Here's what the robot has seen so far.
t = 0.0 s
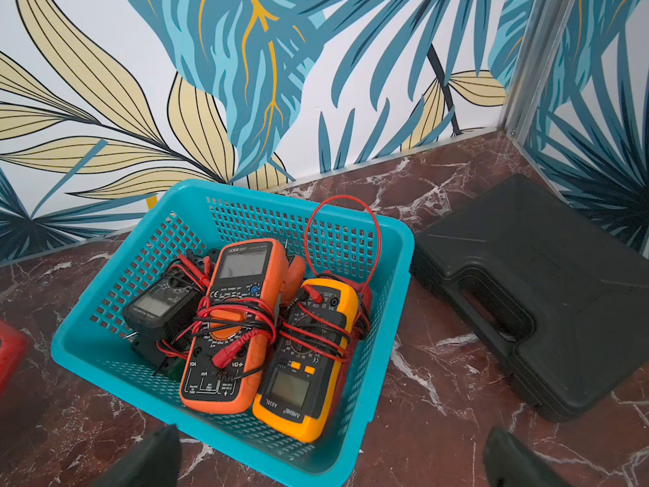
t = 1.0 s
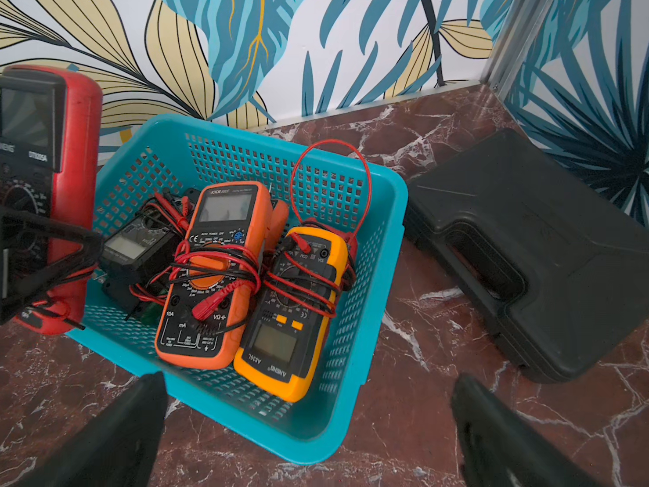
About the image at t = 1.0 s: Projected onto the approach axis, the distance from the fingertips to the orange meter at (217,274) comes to 15.6 centimetres.
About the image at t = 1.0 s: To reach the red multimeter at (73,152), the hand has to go left.
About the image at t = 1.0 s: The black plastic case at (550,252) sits 33.2 centimetres from the gripper's fingertips.
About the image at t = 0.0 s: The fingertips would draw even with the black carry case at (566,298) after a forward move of 21.8 centimetres.
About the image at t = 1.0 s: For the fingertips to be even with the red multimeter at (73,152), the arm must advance 14.7 centimetres.
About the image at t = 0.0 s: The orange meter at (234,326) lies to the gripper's left.
